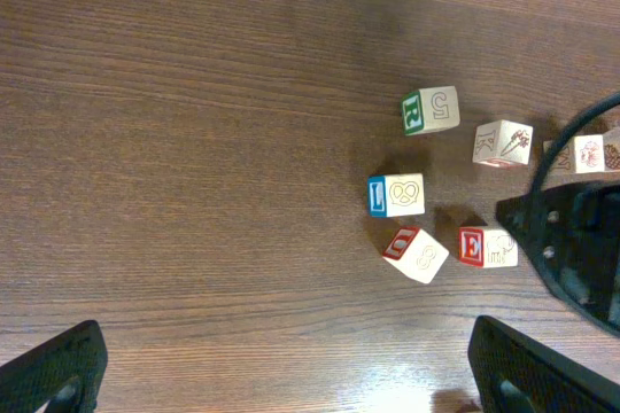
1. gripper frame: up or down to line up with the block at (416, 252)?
Down
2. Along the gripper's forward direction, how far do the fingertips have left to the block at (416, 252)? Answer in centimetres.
16.1 cm
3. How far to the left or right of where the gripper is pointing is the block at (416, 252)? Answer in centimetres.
Right: 9.3 cm
